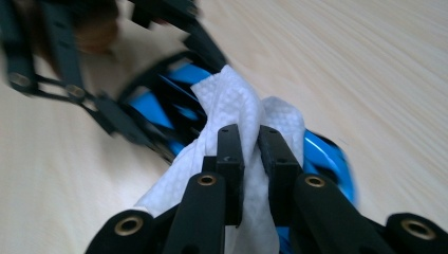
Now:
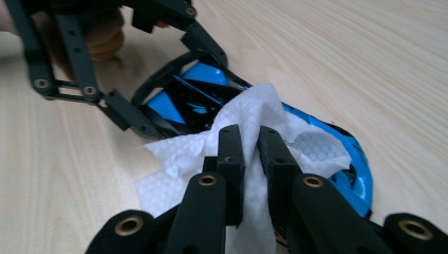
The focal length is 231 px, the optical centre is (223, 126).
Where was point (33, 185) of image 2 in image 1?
[23, 181]
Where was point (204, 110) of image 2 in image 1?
moved
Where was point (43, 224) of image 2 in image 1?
[33, 226]
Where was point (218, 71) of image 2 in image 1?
moved
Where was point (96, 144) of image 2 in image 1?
[95, 142]
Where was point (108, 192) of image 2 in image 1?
[106, 195]
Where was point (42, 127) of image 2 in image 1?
[36, 117]
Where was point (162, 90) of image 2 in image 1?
moved
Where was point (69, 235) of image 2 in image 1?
[61, 240]
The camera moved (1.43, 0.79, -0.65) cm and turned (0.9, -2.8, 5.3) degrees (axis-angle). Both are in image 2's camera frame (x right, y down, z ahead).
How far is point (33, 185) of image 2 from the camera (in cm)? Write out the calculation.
In image 1: (23, 181)
Lens distortion: small
With the camera's turn undone = (23, 181) rotated by (-0.9, 2.8, -5.3) degrees = (47, 200)
Disparity in y = 200 − 185 = 15 px
Pixels from centre = 200 − 126 = 74 px
Depth = (focal length × move down − pixels from centre × move ahead) ÷ disparity = (231 × 0.79 − 74 × (-0.65)) ÷ 15 = (182.49 − (-48.1)) ÷ 15 = 230.59 ÷ 15 = 15.4 cm
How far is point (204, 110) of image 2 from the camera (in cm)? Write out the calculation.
In image 1: it moved, so can't triangulate
Depth ≈ 14.8 cm
